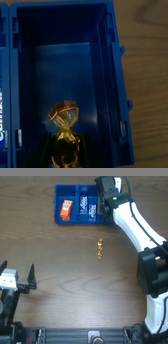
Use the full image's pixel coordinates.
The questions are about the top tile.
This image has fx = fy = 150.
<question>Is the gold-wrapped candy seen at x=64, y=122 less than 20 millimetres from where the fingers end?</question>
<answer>yes</answer>
